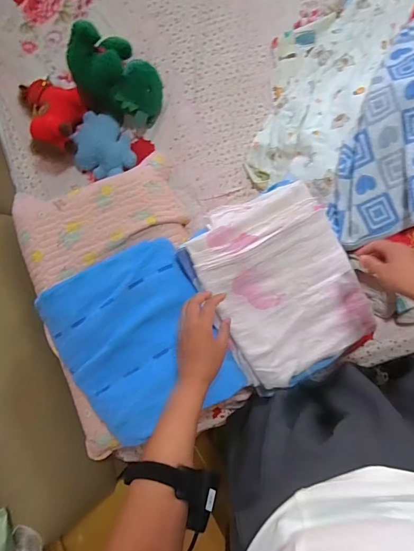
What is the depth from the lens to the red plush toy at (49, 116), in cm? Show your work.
Edges: (52, 83), (52, 151)
True size across the line of sight ≈ 18.5 cm
Size in pixels = 151 − 83 = 68 px
Focal length ≈ 360 px
Distance from the camera = focal length × true size ÷ size in pixels = 360 × 18.5 ÷ 68 = 97.9 cm
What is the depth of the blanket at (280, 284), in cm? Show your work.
Edges: (226, 207), (318, 371)
True size across the line of sight ≈ 36.2 cm
Size in pixels = √((318 − 226)² + (371 − 207)²) = 188 px
Distance from the camera = focal length × true size ÷ size in pixels = 360 × 36.2 ÷ 188 = 69.3 cm
